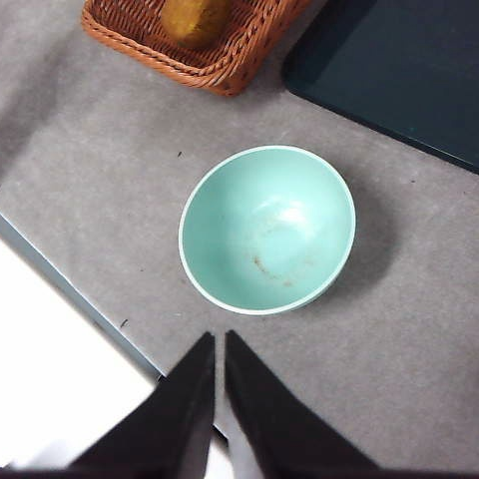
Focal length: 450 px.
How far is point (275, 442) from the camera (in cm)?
7.2
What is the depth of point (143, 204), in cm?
40.7
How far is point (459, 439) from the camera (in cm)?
26.8
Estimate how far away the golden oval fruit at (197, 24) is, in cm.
41.5
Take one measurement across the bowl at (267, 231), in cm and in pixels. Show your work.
Actual span ~ 12.0 cm
Edge pixels: (179, 231), (355, 231)
Span in pixels = 355 - 179 = 176 px
